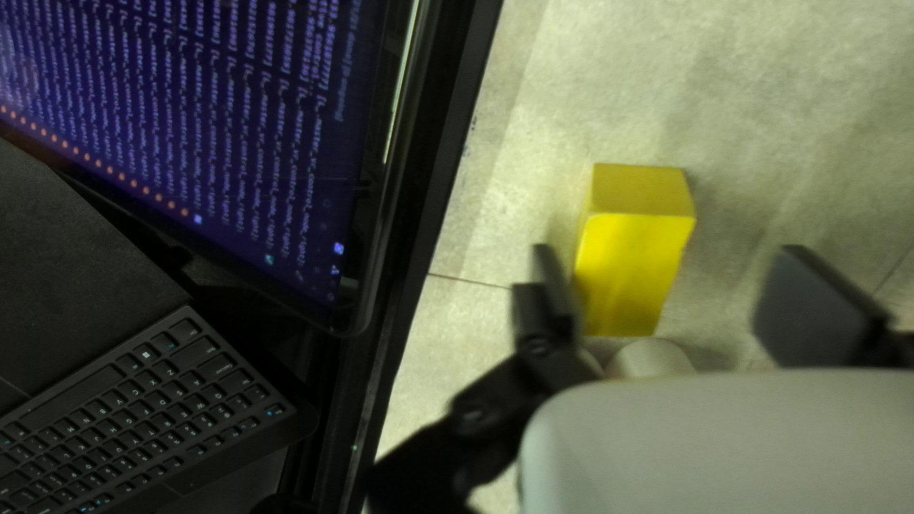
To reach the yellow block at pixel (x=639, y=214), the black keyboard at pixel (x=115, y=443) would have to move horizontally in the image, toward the right.
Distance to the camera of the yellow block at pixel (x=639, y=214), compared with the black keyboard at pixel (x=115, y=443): closer.
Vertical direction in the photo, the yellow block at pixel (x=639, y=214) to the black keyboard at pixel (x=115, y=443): down.
